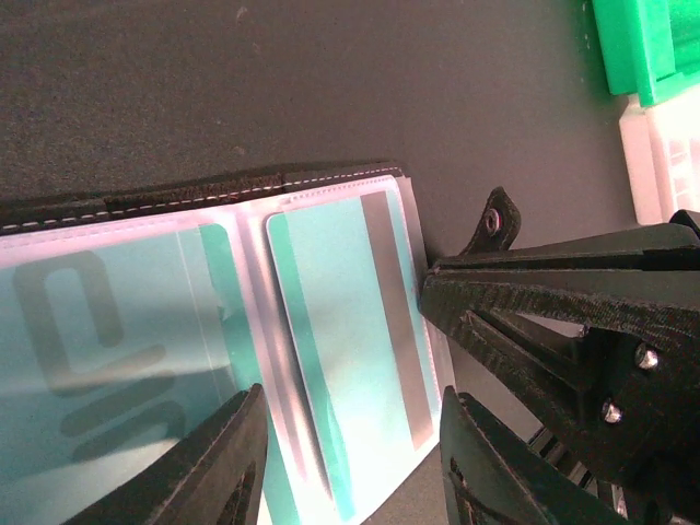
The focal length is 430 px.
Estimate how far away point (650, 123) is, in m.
0.323
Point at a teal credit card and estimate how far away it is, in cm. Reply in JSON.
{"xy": [343, 263], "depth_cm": 12.0}
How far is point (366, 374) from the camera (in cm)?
12.4
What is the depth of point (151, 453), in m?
0.087
